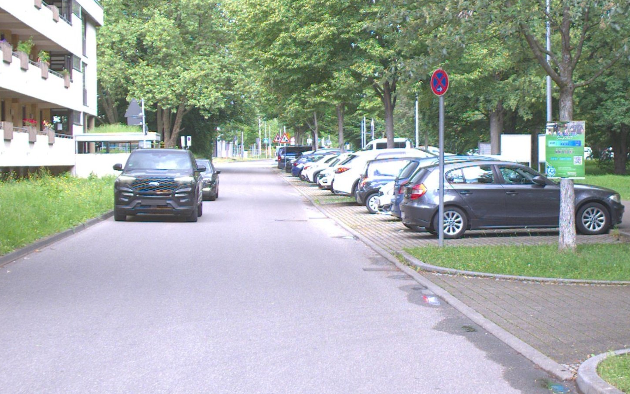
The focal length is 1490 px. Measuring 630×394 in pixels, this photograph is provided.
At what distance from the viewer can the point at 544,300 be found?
16.8 m

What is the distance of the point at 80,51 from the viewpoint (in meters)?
77.1

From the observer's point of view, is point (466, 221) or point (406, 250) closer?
point (406, 250)

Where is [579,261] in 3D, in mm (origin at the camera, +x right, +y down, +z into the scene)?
(3533, 848, 19937)

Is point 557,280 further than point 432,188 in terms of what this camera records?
No

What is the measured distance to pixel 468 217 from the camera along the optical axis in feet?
89.7

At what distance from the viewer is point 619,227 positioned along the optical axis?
27.7 metres

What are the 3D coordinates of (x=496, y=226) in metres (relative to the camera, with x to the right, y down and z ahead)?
(3.33, 0.54, 27.38)

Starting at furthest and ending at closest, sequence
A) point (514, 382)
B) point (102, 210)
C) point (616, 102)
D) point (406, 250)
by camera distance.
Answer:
point (616, 102) > point (102, 210) > point (406, 250) > point (514, 382)

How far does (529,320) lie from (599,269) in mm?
5207

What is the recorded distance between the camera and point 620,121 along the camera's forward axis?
2965 inches

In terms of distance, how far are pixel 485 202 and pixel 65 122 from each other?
40328 millimetres

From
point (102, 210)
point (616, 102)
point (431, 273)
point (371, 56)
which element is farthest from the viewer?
point (616, 102)

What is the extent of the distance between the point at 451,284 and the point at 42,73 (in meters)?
41.8

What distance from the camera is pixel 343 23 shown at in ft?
148

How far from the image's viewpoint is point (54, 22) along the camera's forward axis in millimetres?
62057

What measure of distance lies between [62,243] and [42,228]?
35.7 inches

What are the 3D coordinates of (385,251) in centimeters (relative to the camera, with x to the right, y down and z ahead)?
(118, 90, 2521)

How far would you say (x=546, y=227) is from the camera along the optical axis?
27.5 meters

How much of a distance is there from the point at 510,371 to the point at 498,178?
1681 cm

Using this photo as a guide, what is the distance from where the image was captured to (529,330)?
45.2 feet

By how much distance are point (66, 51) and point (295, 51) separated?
30.1 metres

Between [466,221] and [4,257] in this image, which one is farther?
[466,221]
